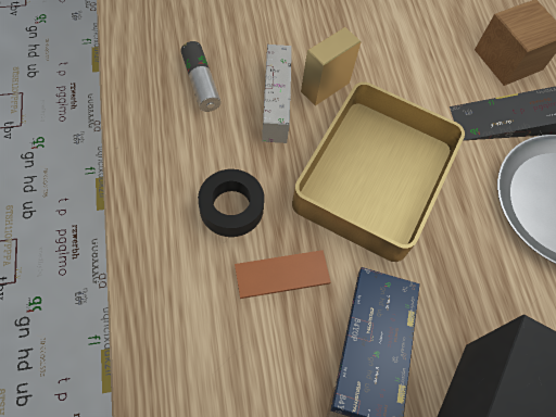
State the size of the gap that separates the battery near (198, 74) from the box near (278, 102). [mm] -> Roughly 40 millimeters
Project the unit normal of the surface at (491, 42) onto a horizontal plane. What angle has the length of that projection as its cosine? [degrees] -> Roughly 0°
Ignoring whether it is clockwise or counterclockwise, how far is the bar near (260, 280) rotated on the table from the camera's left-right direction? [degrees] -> Roughly 11°
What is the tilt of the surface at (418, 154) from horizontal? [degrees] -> Roughly 0°
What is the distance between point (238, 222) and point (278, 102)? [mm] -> Roughly 117 millimeters
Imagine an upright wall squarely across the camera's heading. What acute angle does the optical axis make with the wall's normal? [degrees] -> Roughly 64°
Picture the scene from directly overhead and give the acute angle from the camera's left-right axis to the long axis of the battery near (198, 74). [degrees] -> Roughly 71°
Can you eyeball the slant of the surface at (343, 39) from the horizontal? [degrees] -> Roughly 0°
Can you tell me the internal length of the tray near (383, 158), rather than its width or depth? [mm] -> Roughly 131 millimeters
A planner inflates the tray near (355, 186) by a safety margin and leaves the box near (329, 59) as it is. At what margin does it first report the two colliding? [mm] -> Roughly 20 millimeters
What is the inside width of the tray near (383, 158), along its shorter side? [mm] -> Roughly 102 millimeters
